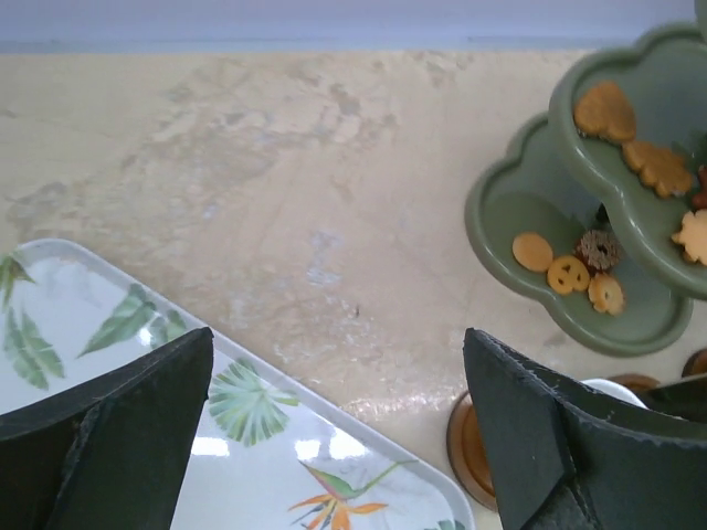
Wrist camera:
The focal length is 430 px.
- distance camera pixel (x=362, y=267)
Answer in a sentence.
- From the lens, pixel (x=362, y=267) is about 412 millimetres away.
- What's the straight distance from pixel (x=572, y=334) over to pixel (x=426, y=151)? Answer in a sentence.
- Pixel (x=426, y=151) lies at a distance from pixel (x=572, y=334) of about 239 millimetres.
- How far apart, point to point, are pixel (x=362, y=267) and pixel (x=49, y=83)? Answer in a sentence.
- As the crow flies, pixel (x=362, y=267) to pixel (x=49, y=83) is 380 millimetres.
